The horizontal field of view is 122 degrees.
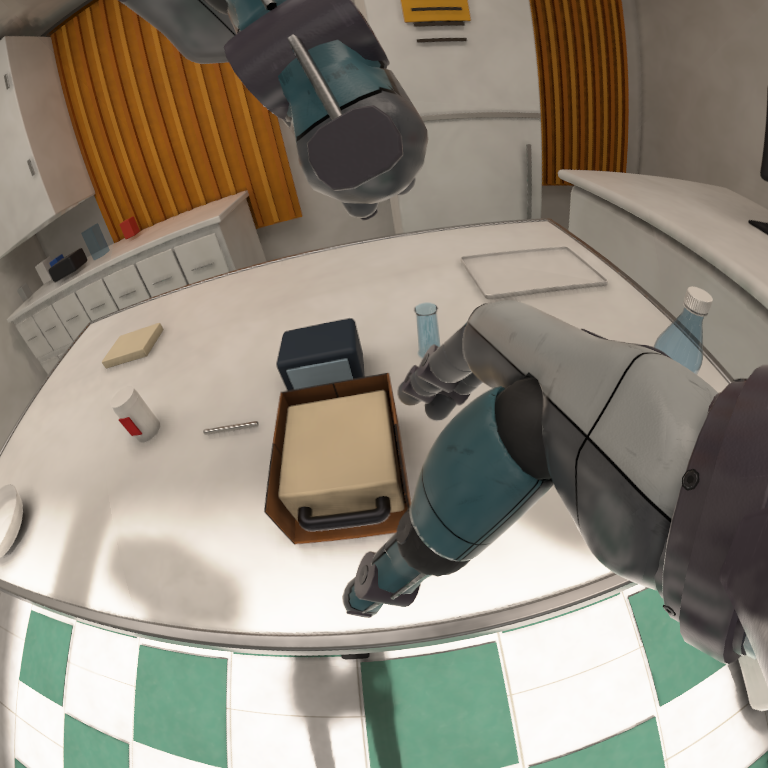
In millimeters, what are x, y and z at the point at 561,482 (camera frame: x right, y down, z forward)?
(43, 24, 78)

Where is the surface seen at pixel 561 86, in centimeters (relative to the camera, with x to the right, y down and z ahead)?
(123.8, -207.4, 169.2)

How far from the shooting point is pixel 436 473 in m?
0.106

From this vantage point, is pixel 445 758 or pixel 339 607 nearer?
pixel 339 607

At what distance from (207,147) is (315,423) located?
2.438 meters

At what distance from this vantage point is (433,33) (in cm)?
113.8

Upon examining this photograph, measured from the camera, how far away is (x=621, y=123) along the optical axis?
1.817 m

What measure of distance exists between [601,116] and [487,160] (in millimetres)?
1356

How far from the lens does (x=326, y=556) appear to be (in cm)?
36.3

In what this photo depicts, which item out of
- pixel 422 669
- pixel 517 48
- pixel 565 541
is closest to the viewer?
pixel 565 541

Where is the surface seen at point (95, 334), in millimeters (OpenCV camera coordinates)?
(-993, -170, 957)

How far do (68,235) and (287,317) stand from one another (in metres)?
3.135

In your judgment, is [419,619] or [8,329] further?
[8,329]

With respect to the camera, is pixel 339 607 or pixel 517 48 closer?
pixel 339 607

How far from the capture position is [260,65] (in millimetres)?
41

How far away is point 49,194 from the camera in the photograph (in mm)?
1365

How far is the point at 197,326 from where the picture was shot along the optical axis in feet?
2.654

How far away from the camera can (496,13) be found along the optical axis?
104.1 cm

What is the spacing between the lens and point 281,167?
2018mm

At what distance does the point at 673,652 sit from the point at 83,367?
2041mm

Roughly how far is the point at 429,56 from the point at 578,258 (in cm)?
137.8

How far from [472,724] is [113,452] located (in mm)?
1154

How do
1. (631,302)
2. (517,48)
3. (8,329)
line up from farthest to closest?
(8,329), (517,48), (631,302)
